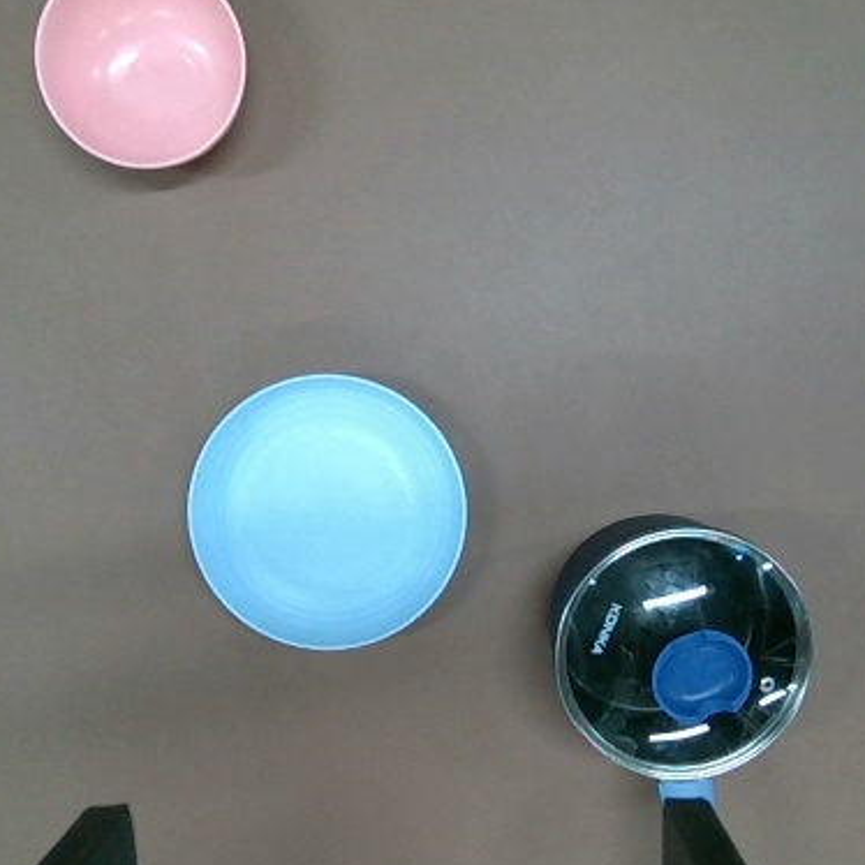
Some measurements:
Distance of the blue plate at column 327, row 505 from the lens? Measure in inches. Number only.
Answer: 26.1
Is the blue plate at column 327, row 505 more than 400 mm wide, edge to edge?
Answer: No
